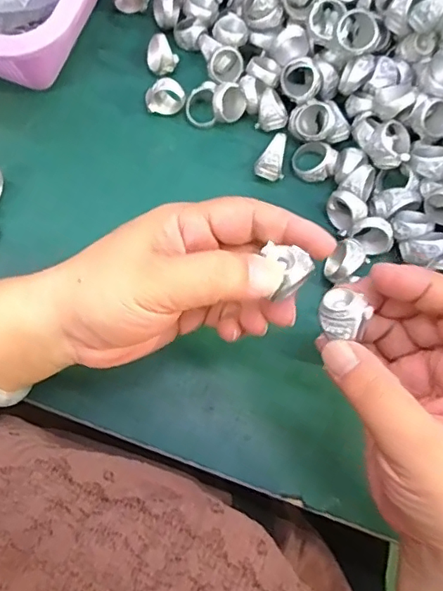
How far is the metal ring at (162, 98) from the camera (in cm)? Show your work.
Opposite edges: (144, 96), (186, 96)
True span ≈ 2.9 cm
Span in pixels = 186 - 144 = 42 px
Focal length ≈ 530 px
Depth = focal length * true span / span in pixels = 530 * 2.9 / 42 = 36.6 cm
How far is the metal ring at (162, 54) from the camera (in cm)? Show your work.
Opposite edges: (161, 32), (161, 76)
True span ≈ 3.0 cm
Span in pixels = 76 - 32 = 44 px
Depth = focal length * true span / span in pixels = 530 * 3.0 / 44 = 36.1 cm
